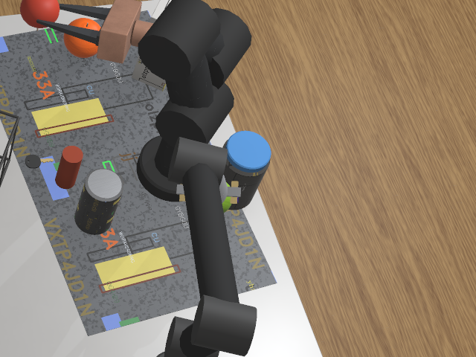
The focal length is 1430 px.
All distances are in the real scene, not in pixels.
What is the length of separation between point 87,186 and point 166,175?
19.7 centimetres

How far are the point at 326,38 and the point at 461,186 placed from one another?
56.8 cm

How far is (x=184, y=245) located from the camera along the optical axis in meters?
2.53

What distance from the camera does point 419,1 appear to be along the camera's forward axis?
4.18 metres

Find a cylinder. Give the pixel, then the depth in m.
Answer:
(68, 166), 2.474 m

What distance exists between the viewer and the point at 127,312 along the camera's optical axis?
2.43 m

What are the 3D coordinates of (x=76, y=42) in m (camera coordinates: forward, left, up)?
(2.646, 0.300, 0.252)

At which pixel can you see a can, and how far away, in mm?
(98, 201), 2403 mm

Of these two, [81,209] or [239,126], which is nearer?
[81,209]

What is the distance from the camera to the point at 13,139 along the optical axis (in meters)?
2.48

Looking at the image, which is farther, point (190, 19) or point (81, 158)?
point (81, 158)

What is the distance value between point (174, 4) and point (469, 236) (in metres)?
1.67

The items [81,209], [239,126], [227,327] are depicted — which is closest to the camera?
[227,327]

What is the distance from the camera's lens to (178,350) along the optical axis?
7.302ft

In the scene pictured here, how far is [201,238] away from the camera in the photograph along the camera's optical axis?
2.08 metres

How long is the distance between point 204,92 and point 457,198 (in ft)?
5.21

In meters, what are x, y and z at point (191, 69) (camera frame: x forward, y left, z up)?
(2.294, 0.075, 0.175)

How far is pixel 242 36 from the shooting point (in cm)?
243.5

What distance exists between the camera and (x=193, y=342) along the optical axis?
198.5cm
